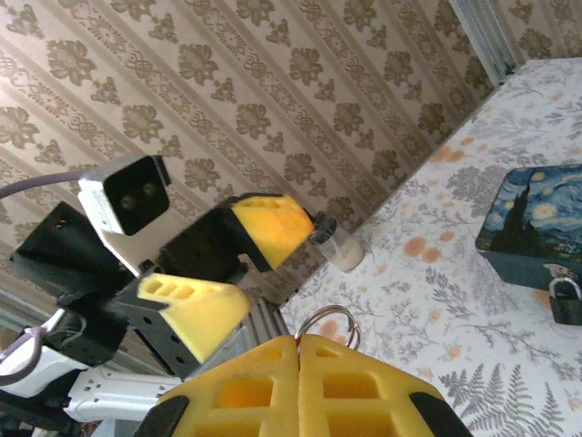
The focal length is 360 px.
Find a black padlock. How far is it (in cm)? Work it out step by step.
Pixel: (566, 305)
Edge pixels: (565, 277), (565, 324)
Size in the image = 324 - 277 = 47 px
Actual size: about 5.0 cm
Distance = focal length * actual size / size in the image = 360 * 5.0 / 47 = 38.3 cm
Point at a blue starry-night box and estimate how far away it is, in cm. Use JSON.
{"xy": [530, 236], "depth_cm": 38.1}
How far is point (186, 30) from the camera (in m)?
0.590
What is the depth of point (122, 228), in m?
0.217
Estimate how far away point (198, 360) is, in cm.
17.6
